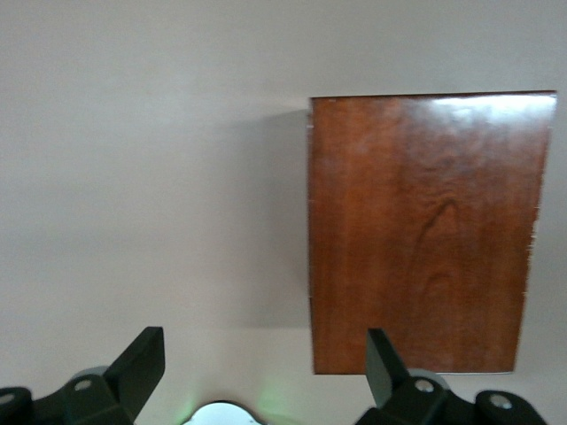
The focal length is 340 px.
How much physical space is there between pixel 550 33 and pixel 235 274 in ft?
2.14

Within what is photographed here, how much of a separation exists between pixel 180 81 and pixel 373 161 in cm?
37.2

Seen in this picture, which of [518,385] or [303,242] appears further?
[518,385]

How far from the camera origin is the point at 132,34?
557 mm

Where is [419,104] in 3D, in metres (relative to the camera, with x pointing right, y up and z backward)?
(0.142, 0.120, -0.363)

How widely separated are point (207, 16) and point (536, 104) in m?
0.48

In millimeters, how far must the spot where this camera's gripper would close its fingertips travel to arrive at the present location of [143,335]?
56

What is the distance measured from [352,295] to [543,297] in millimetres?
451

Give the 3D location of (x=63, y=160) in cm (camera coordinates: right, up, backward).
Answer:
(-40.1, 10.0, -61.2)

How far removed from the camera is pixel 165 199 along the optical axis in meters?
0.62

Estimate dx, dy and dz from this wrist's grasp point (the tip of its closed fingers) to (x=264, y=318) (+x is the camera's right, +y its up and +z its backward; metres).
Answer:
(-0.032, -0.137, -0.505)

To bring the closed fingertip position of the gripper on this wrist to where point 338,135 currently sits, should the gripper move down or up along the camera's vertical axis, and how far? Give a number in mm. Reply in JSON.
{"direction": "up", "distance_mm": 151}

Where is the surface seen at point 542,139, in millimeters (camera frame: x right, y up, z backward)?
(275, 83, -365)

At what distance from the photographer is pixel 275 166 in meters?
0.60

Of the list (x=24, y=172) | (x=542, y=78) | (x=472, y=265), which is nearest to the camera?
(x=472, y=265)

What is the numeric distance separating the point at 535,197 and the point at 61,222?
0.75 metres

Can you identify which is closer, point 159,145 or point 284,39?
point 284,39

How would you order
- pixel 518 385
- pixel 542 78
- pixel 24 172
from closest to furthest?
pixel 542 78 < pixel 24 172 < pixel 518 385

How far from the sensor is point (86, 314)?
0.69m

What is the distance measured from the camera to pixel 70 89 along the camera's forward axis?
0.58 meters

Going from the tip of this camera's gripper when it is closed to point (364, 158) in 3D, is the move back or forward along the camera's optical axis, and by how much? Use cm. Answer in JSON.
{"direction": "forward", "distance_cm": 21.5}

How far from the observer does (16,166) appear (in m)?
0.62

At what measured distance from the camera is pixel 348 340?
43.4 centimetres

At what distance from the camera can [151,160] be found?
1.985 feet

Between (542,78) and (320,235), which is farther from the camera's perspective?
(542,78)

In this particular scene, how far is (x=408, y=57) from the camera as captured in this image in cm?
54.6

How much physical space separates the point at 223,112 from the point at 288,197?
18.2 cm
